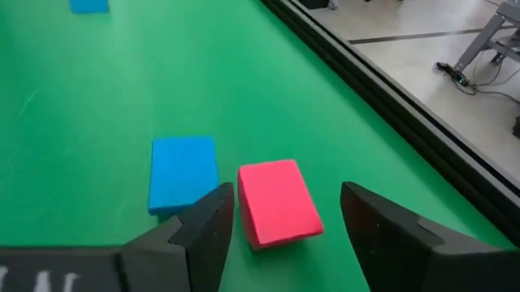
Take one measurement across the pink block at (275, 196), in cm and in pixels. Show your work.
Physical span: about 3.7 cm
Edge pixels: (267, 163), (287, 243)
Span in the image = sqrt((287 - 267)^2 + (243 - 163)^2) = 82 px
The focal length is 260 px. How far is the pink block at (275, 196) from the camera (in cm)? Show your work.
Distance = focal length * physical span / span in the image = 260 * 3.7 / 82 = 11.7 cm
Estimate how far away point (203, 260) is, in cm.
6.7
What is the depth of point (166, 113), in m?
0.173
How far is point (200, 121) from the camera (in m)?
0.173
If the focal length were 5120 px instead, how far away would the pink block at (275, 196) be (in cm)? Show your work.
Distance = focal length * physical span / span in the image = 5120 * 3.7 / 82 = 231.0 cm
